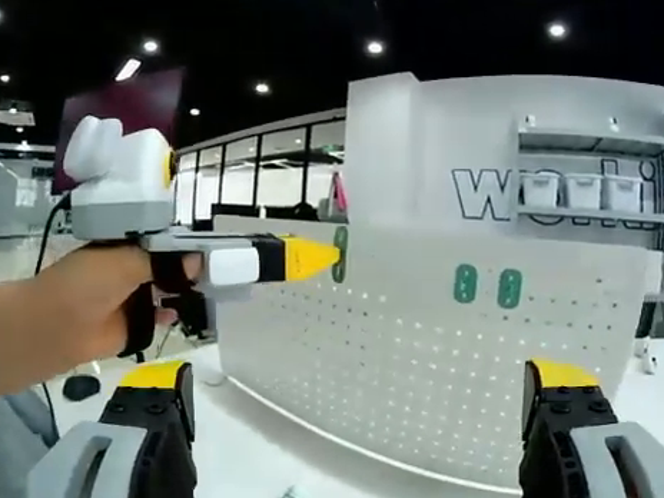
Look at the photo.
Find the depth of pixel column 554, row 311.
255mm
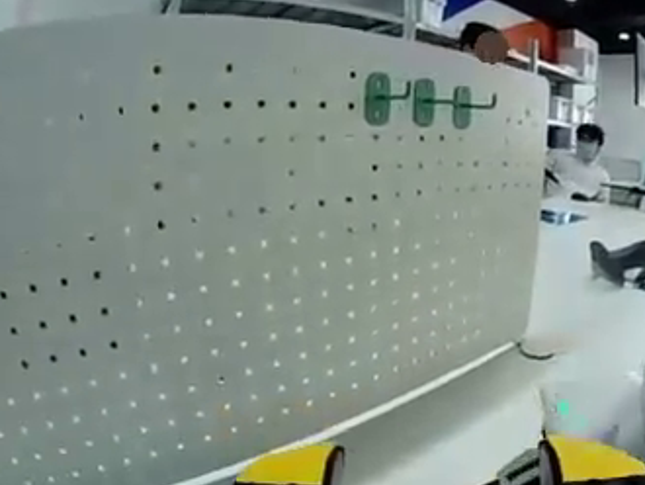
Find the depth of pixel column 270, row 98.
289mm
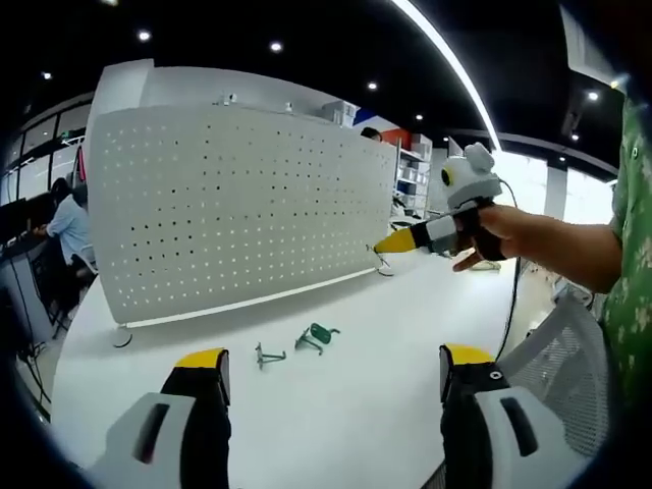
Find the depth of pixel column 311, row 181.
421mm
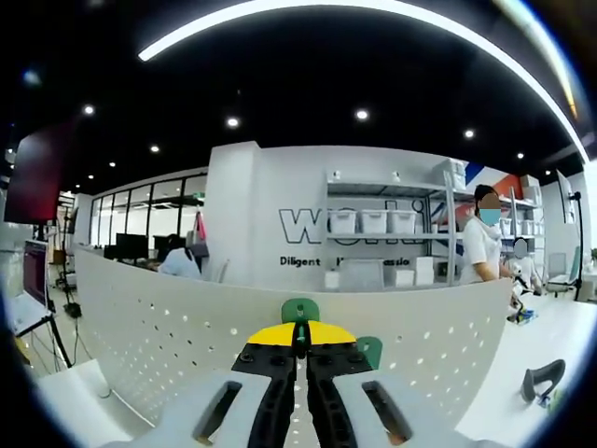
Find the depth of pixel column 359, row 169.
2577mm
